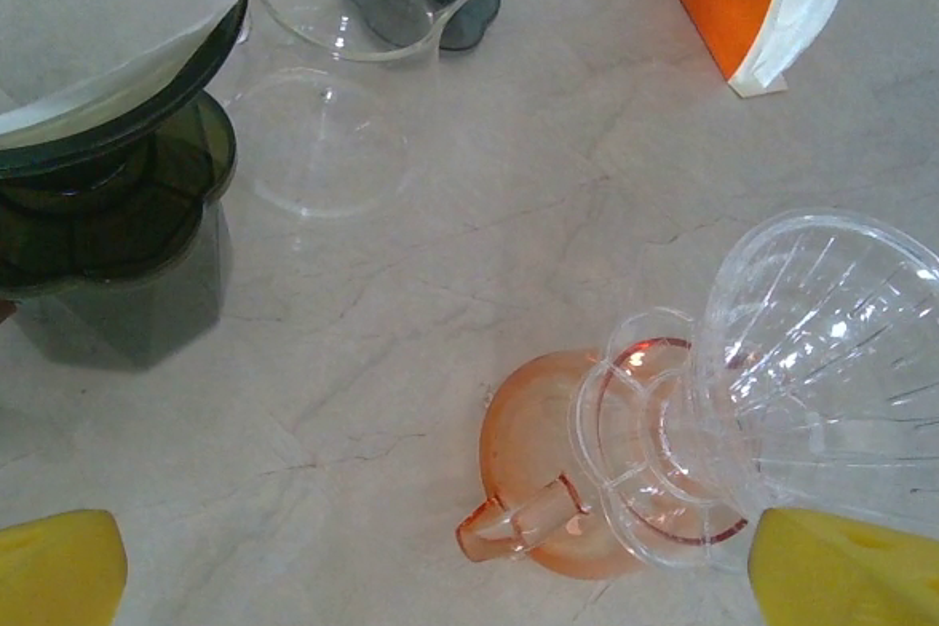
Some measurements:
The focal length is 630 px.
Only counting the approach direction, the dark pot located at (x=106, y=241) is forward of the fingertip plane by 103 mm.
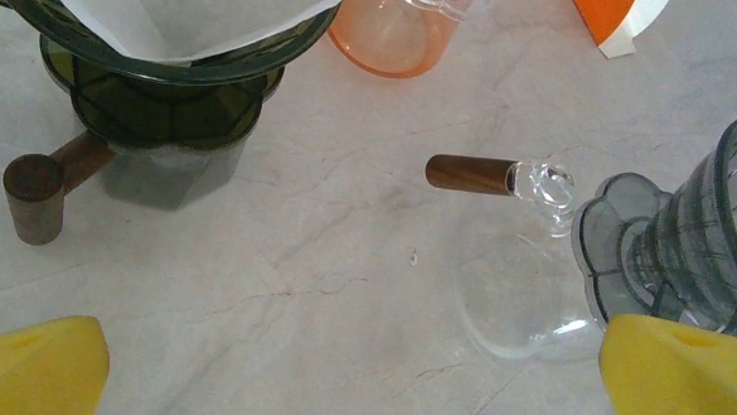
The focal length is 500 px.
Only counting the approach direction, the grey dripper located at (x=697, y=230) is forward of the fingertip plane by 89 mm.
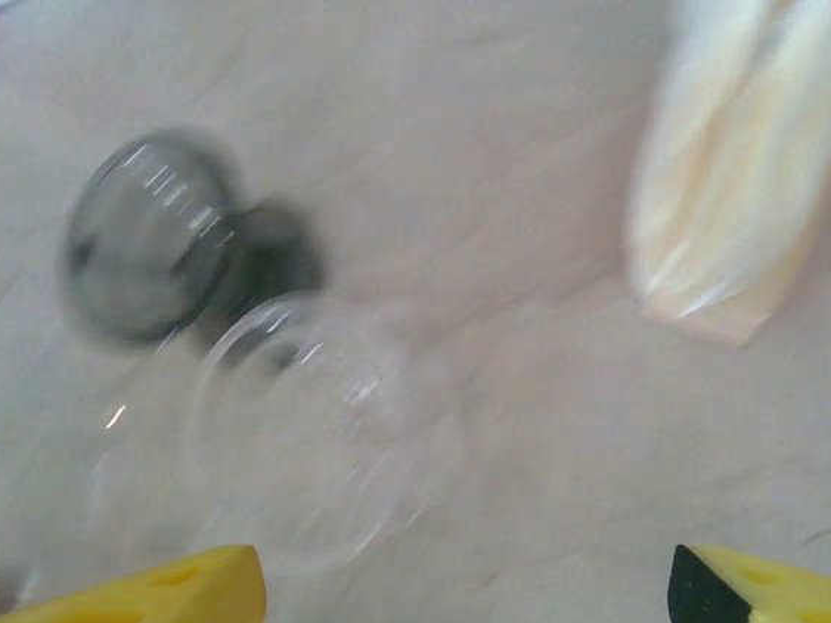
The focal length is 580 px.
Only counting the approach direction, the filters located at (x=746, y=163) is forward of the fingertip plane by 127 mm.
